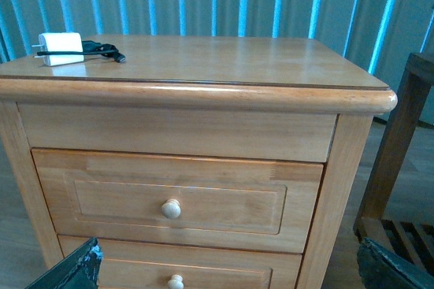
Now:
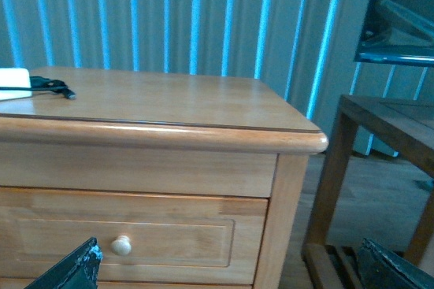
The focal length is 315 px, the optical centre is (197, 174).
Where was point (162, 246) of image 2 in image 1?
[211, 211]
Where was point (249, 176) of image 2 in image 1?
[304, 139]
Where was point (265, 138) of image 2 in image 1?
[324, 97]
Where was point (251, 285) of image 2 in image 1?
[302, 254]
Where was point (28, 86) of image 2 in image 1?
[81, 50]
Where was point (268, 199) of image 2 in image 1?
[325, 164]
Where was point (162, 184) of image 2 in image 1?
[212, 147]
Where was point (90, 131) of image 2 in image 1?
[141, 93]
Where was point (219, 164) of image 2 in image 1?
[272, 127]
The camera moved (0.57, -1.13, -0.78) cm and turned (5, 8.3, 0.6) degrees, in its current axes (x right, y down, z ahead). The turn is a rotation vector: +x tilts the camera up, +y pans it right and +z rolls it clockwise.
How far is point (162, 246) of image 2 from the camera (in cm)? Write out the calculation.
In image 1: (211, 211)
Lens distortion: small
Without the rotation = (211, 211) rotated by (-5, -8.3, -0.6) degrees = (166, 240)
Parallax in y = 240 - 246 = -6 px, too small to triangulate
Depth by eye ≈ 42.2 cm
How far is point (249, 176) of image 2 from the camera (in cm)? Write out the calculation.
In image 1: (304, 139)
Lens distortion: small
Without the rotation = (304, 139) rotated by (-5, -8.3, -0.6) degrees = (254, 167)
Parallax in y = 167 - 176 = -9 px, too small to triangulate
Depth by eye ≈ 37.4 cm
